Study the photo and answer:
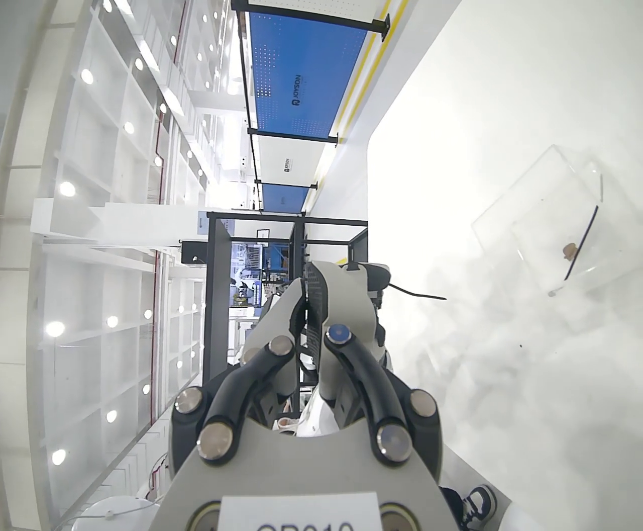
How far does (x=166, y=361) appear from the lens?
462.2 centimetres

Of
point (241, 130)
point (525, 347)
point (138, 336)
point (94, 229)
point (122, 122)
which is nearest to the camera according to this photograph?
point (525, 347)

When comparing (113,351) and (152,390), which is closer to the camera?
(113,351)

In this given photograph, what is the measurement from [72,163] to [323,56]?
337.4 centimetres

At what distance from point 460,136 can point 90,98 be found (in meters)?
4.886

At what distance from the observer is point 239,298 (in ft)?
16.372

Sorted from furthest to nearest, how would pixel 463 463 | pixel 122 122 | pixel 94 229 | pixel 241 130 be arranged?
pixel 241 130
pixel 122 122
pixel 94 229
pixel 463 463

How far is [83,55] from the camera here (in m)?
2.760

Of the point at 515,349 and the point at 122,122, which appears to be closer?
the point at 515,349

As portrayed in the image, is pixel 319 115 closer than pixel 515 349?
No

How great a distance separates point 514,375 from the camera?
0.230m

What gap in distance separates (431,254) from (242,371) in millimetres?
359

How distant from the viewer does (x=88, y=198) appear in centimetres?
314.0

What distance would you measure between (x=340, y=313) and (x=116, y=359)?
16.647ft

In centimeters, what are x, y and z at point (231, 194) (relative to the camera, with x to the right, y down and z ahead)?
(-197.6, -180.5, 552.5)

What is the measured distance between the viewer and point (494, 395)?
25.2cm

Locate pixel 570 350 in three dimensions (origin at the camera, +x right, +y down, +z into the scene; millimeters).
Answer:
(208, 61, 182)

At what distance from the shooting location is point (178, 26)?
166.83 inches

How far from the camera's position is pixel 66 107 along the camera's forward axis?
8.752ft

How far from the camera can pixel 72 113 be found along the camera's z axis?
2.757 metres

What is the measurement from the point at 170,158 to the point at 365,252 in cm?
503.4

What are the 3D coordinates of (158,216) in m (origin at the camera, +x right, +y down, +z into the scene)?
(-2.171, -0.785, 3.248)

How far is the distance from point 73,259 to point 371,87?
4289mm
